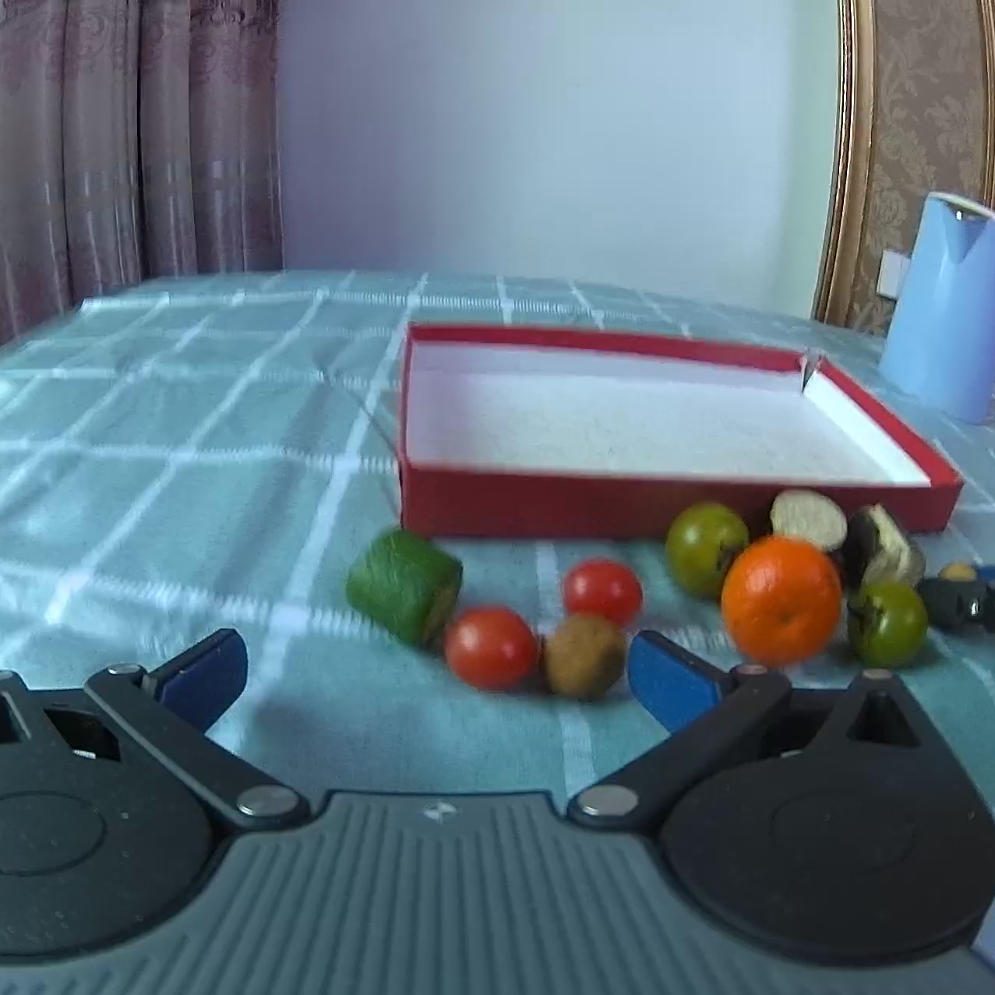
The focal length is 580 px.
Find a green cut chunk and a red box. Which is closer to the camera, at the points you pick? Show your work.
Green cut chunk: pixel (405, 582), depth ~ 17.3 cm
Red box: pixel (526, 430), depth ~ 31.0 cm
Comparison: 17.3 < 31.0
Closer: green cut chunk
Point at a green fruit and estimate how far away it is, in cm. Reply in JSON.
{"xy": [708, 536], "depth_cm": 19.3}
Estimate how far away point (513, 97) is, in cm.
99.1
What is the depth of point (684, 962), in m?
0.035
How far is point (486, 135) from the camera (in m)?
1.049
